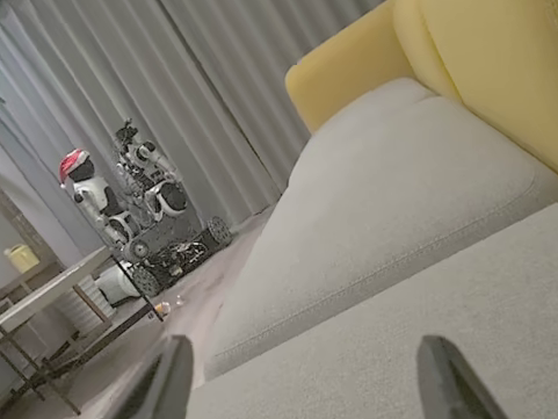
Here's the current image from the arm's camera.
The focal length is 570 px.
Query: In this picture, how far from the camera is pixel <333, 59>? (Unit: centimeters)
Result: 295.3 cm
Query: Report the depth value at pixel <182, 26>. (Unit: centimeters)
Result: 389.0 cm
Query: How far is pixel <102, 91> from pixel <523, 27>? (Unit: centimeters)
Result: 373.7 cm
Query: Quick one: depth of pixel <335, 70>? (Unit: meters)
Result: 2.967 m
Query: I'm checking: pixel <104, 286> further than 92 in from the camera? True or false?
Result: True
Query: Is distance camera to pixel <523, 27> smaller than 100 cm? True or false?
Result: True
